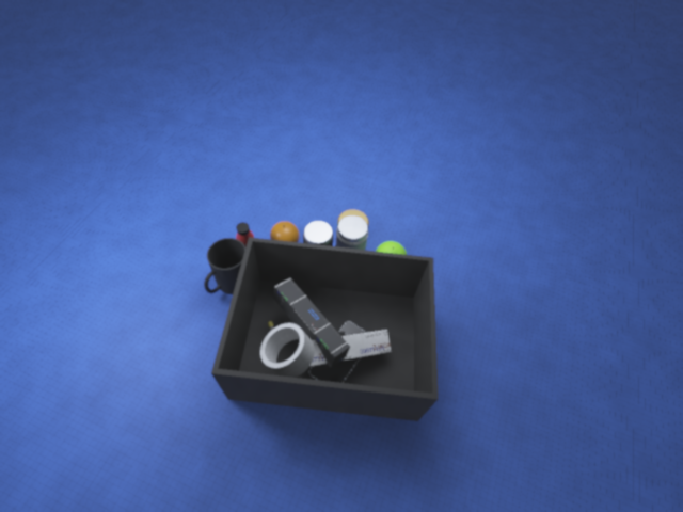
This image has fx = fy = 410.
From where the picture was taken, the jar at column 352, row 233 is about 990 mm away.
Measured from the camera, the mug at column 224, row 258 is 1015 mm away.
Measured from the camera, the surface at column 332, row 265 is 938 mm away.
The z-distance from the camera to the surface at column 287, row 326 is 820 mm.
Looking through the camera, the box at column 311, row 321 is about 849 mm away.
The surface at column 311, row 312 has a depth from the camera of 864 mm.
The surface at column 503, row 505 appears at a camera distance of 788 mm.
From the camera's viewpoint, the closer of the surface at column 432, row 502 and the surface at column 273, row 212 is the surface at column 432, row 502.
